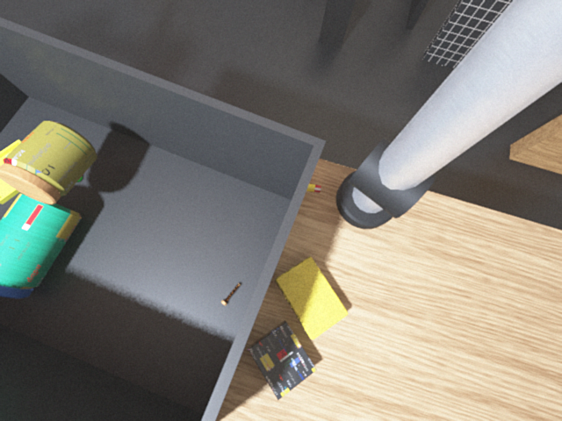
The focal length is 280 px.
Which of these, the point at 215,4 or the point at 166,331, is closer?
the point at 166,331

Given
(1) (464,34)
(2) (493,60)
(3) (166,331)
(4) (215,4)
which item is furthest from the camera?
(4) (215,4)

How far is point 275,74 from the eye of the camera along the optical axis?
162.9 centimetres

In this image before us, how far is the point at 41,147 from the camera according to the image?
0.38 metres

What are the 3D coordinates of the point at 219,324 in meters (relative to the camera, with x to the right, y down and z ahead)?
(-0.104, 0.192, 0.472)

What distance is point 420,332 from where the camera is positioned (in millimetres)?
489

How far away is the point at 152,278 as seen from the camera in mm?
487

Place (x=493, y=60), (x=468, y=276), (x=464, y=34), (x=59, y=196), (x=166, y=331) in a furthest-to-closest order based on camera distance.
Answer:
(x=464, y=34), (x=468, y=276), (x=166, y=331), (x=59, y=196), (x=493, y=60)

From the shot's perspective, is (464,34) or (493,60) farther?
(464,34)

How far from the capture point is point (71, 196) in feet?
1.70

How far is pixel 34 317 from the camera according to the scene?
1.510 ft

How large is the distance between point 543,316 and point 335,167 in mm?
459

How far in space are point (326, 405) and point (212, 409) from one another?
27.4 cm

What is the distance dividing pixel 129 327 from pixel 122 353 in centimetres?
4.0

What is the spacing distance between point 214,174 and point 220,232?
117 millimetres

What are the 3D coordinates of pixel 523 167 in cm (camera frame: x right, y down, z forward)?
(133.4, -23.9, 154.9)

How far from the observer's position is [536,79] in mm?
197

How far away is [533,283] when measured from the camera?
0.52 metres

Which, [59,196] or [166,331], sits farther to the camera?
[166,331]

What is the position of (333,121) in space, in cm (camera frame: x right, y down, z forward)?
(29.0, -49.4, 156.3)

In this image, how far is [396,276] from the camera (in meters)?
0.51

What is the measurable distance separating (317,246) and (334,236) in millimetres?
37

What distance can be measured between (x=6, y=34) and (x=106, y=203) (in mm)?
267
